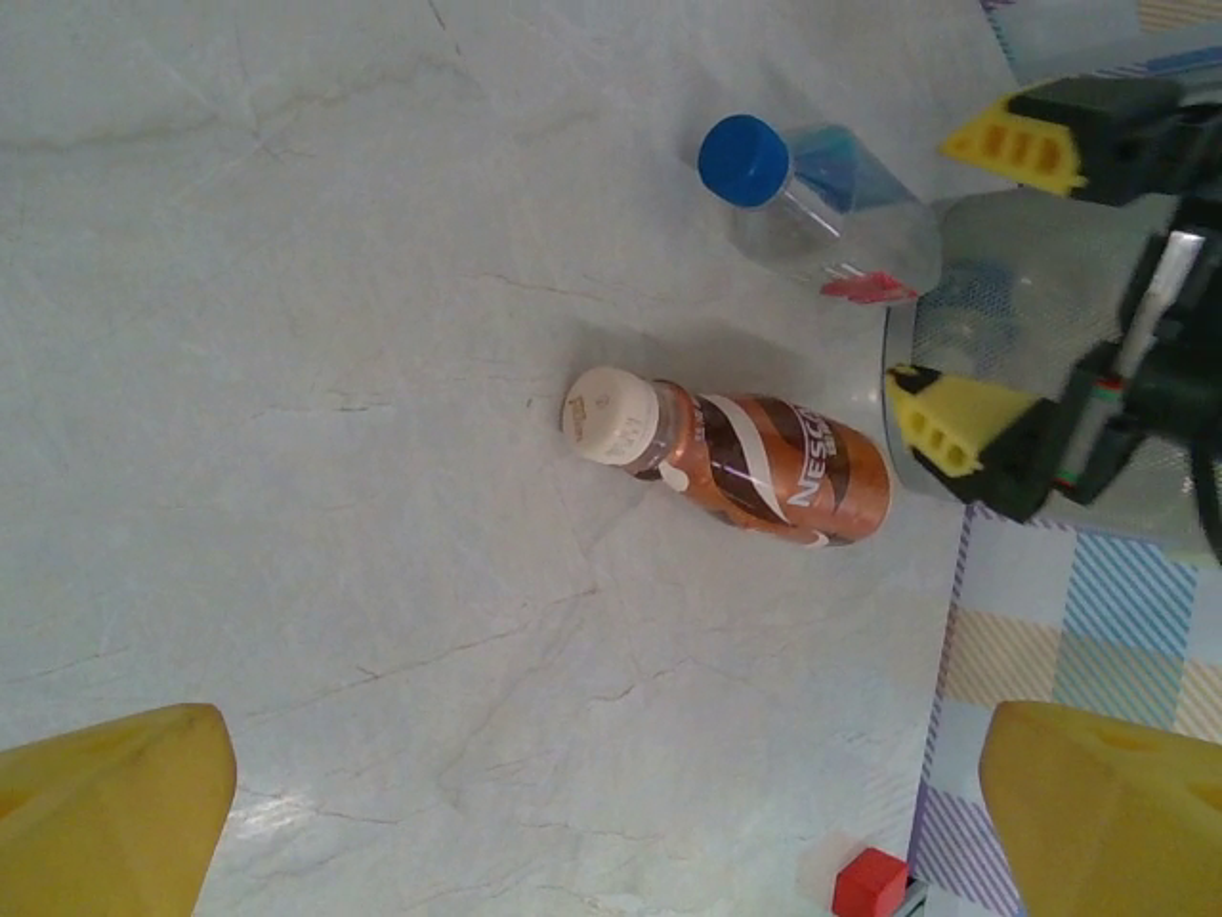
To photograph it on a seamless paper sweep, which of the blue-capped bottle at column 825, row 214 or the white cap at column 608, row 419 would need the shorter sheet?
The white cap.
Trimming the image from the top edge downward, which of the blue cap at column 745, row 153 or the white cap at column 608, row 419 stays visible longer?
The white cap.
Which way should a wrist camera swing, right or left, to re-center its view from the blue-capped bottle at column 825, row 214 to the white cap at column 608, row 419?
Left.
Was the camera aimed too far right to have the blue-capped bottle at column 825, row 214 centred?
No.
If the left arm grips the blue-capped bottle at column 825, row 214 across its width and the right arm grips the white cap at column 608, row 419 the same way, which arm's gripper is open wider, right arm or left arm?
Left arm.
